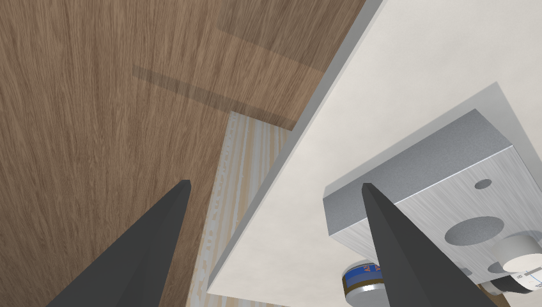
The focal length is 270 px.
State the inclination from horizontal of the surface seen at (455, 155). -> 90°
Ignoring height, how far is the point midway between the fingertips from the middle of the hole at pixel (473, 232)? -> 22.2 centimeters
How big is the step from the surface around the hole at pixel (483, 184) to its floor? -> 0.6 centimeters
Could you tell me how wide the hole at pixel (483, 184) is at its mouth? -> 1.1 centimeters
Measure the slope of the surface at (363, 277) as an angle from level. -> 90°
